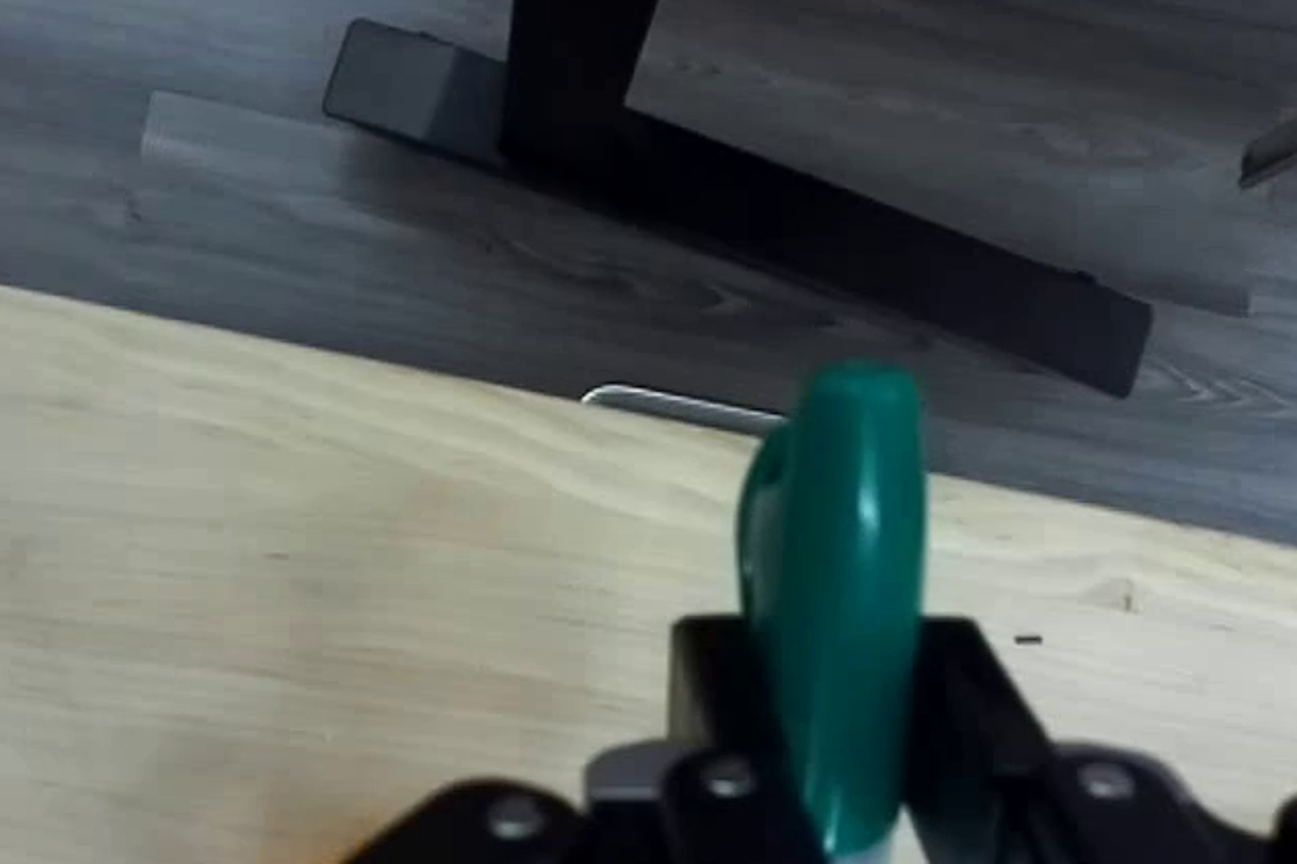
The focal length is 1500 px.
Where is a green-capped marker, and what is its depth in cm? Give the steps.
Position in the image: (830, 512)
Opposite edges: (750, 622), (918, 622)
Span in pixels = 918 - 750 = 168 px
Actual span: about 1.8 cm
Distance = focal length * actual span / span in pixels = 1500 * 1.8 / 168 = 16.1 cm
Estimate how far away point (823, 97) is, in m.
1.275
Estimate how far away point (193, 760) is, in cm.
34.6
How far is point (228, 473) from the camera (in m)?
0.348
